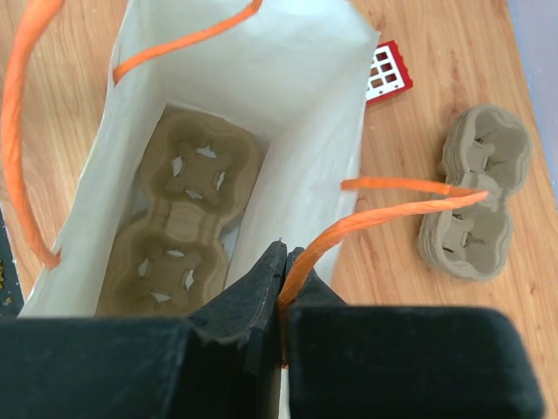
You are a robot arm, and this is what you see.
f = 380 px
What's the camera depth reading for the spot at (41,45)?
about 0.38 m
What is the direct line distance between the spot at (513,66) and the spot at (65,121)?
about 0.62 m
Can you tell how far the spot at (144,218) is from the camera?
about 0.36 m
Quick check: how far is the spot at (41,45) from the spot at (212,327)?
about 0.42 m
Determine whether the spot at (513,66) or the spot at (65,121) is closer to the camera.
the spot at (65,121)
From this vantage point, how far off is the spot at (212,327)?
about 0.07 m
